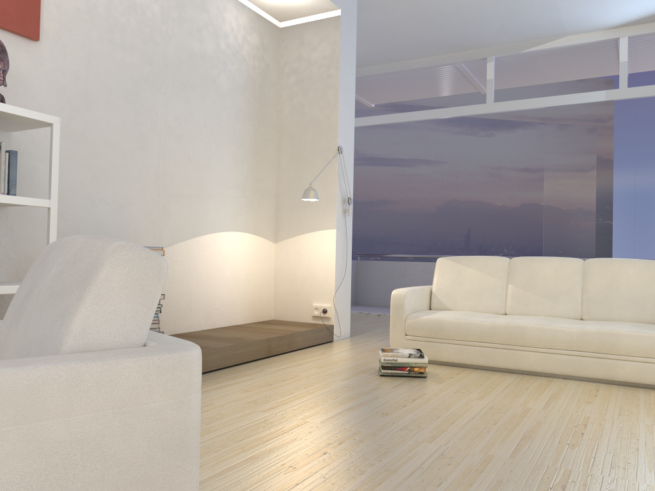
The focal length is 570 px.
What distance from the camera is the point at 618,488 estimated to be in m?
2.05

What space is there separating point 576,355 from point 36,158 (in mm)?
3783

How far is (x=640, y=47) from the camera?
7019 mm

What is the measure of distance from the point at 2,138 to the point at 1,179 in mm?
540

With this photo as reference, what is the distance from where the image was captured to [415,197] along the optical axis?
12347 millimetres

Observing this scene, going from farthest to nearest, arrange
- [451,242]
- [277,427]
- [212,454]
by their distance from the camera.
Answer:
[451,242]
[277,427]
[212,454]

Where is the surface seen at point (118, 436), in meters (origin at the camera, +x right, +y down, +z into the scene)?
(-0.46, 0.42, 1.25)

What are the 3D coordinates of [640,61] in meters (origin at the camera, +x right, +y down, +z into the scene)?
(4.14, -2.43, 7.51)

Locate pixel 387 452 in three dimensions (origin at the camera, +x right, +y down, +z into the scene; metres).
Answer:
(0.25, 0.87, 2.37)

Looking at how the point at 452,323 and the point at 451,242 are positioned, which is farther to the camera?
the point at 451,242

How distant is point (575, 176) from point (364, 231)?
5.72 metres

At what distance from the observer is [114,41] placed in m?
4.04

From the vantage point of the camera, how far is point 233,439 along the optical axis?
2.50 m

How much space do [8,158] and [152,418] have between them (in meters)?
2.27

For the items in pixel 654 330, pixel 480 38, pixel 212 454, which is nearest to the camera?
pixel 212 454

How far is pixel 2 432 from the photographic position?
43.4 inches

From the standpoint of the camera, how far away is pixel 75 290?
54.9 inches

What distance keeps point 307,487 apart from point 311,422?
31.1 inches

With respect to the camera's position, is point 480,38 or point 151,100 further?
point 480,38

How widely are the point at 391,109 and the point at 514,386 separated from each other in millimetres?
9866

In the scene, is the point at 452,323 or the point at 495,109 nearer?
the point at 452,323

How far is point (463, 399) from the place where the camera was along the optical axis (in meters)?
3.30

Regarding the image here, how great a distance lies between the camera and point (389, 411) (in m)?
3.02
